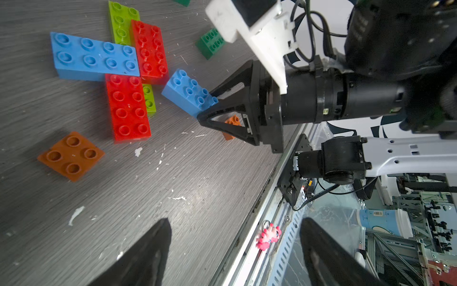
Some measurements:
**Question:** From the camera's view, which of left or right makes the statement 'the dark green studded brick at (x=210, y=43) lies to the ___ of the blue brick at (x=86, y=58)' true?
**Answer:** Right.

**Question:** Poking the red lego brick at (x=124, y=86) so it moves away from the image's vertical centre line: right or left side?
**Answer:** Right.

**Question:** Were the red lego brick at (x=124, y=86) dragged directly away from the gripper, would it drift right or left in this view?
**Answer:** Left.

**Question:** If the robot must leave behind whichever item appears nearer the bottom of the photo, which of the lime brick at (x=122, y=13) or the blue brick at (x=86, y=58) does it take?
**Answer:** The lime brick.

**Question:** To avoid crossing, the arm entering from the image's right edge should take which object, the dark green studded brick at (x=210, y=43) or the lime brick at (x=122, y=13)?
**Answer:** The dark green studded brick.

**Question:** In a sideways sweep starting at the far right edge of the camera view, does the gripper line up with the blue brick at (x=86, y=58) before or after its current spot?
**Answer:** After.

